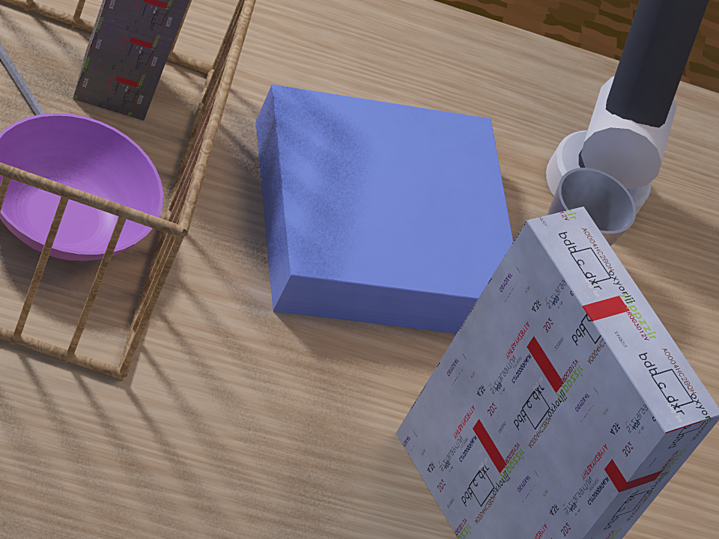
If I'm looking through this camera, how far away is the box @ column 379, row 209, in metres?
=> 1.92 meters
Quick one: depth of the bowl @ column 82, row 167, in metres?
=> 1.89 meters
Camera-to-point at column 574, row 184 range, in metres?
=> 2.01 meters
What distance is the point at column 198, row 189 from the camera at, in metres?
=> 1.66 meters
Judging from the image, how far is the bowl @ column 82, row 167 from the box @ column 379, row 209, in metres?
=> 0.27 meters
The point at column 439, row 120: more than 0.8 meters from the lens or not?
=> yes
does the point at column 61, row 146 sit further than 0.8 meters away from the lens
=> yes
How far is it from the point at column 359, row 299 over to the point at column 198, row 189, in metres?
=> 0.27 meters
